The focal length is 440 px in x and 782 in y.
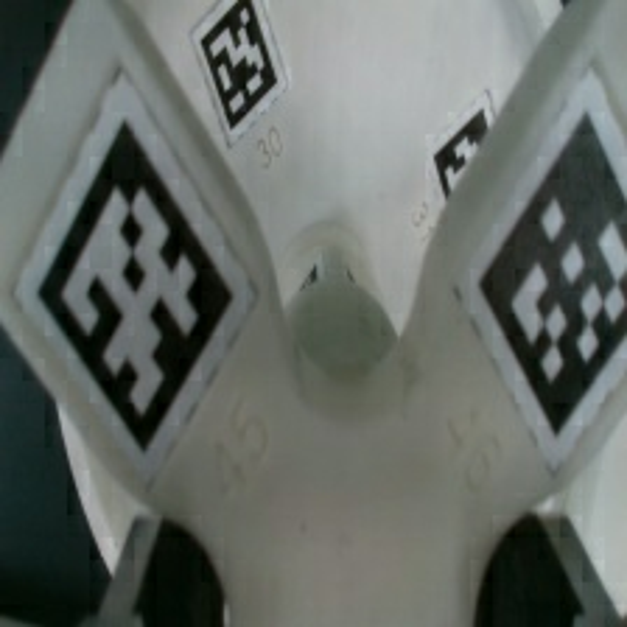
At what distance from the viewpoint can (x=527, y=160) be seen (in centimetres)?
6.0

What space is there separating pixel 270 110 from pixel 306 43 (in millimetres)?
18

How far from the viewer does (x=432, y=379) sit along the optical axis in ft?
0.21

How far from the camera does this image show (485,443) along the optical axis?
0.07 m

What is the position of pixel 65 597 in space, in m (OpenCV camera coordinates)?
(-0.111, 0.072, 0.195)

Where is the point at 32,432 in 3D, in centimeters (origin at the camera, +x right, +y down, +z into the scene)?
(-11.8, 2.9, 18.3)

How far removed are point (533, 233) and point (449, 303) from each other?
12 mm

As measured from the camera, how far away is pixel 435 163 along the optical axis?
0.16 metres

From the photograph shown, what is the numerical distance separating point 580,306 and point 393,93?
0.346 feet

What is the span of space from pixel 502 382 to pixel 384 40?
0.355 feet

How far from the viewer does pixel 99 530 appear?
0.570 feet

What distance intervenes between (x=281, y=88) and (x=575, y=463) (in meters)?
0.12

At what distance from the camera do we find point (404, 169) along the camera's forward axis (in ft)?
0.54

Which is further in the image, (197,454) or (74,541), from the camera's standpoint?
(74,541)

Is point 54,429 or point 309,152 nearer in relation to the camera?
point 309,152

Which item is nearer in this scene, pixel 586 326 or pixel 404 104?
pixel 586 326

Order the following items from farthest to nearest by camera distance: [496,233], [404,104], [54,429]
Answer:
[54,429], [404,104], [496,233]

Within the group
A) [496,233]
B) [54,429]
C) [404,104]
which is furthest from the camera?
[54,429]

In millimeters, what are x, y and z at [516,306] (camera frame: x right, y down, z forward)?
(28, 0, 63)

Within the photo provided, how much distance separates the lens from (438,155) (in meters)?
0.16

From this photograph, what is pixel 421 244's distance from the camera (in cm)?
16.8

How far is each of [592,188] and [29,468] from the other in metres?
0.21

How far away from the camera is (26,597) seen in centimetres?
19.5
